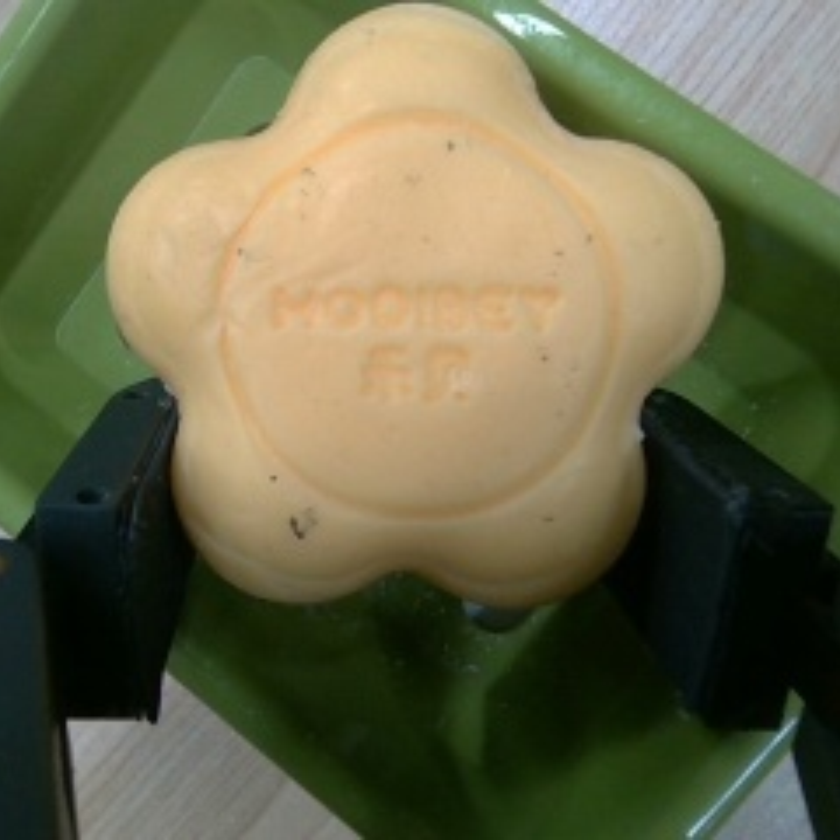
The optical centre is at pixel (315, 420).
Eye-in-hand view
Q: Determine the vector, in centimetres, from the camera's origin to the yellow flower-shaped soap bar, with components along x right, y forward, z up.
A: 0.8, 6.3, 1.2
